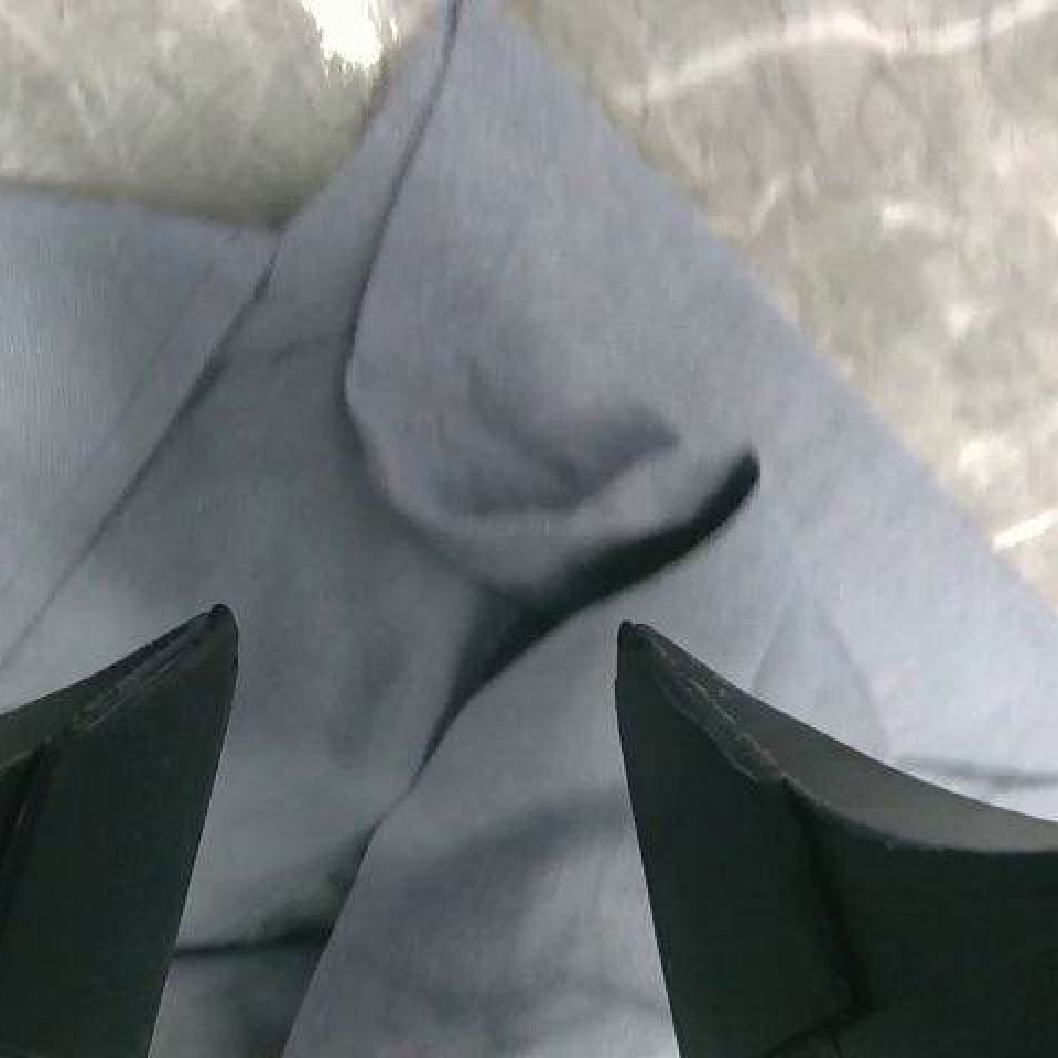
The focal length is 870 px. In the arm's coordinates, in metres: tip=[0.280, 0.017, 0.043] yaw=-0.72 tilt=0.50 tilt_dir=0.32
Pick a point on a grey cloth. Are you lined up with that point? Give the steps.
Grey cloth: pixel (369, 428)
Spot straight below the gripper: (390, 558)
Error right in the picture ≈ -0.004 m
Error up in the picture ≈ 0.029 m
Picture right, in the arm's axes = (cos(yaw), sin(yaw)) = (cos(-0.72), sin(-0.72)) = (0.752, -0.659)
Picture up, in the arm's axes = (-sin(yaw), cos(yaw)) = (0.659, 0.752)
Move = error right * picture right + error up * picture up = -0.004 * (0.752, -0.659) + 0.029 * (0.659, 0.752) = (0.016, 0.024) m
New position = tip + move = (0.280, 0.017) + (0.016, 0.024) = (0.296, 0.041) m
Length of the move = sqrt(0.016^2 + 0.024^2) = 0.029 m
Lined up (within 0.02 m)? 0.029 >= 0.02, so no
